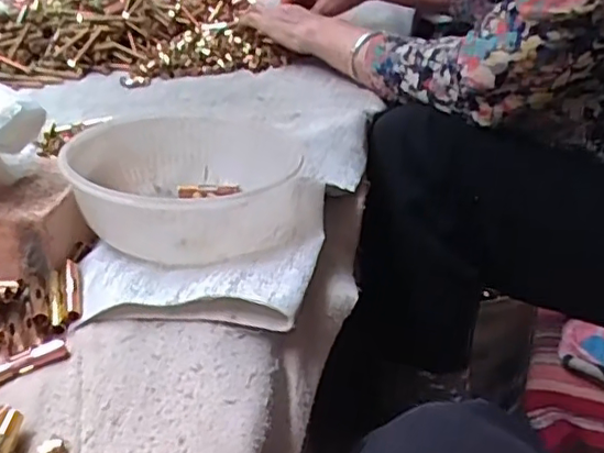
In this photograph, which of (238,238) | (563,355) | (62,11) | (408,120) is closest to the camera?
(238,238)

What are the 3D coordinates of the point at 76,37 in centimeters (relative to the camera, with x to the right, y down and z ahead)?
(-30.0, -25.1, 85.8)

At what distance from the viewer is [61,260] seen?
414 mm

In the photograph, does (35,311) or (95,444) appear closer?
(95,444)

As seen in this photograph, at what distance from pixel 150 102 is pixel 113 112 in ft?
0.153

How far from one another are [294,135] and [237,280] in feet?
0.854

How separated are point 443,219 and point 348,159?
12.7cm

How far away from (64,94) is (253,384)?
22.93 inches

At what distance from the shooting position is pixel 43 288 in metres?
0.399

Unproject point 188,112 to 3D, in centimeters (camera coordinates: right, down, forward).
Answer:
(-13.0, -13.0, 74.1)

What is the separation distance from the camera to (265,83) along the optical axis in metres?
0.794

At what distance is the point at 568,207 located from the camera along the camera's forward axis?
690 millimetres

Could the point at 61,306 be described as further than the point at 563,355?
No

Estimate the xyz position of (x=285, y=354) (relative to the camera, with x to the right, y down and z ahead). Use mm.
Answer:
(-10, 74, 378)

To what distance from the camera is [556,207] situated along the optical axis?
68.9 cm

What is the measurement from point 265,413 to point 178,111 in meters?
0.475

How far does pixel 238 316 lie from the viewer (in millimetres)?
363

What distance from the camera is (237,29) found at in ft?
2.901

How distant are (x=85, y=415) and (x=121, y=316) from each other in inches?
2.56

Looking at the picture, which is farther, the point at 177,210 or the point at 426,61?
the point at 426,61

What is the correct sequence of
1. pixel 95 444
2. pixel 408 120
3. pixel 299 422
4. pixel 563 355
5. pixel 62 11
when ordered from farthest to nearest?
pixel 62 11, pixel 563 355, pixel 408 120, pixel 299 422, pixel 95 444

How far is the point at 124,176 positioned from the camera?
19.45 inches

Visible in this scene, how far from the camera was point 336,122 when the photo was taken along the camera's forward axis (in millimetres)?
645
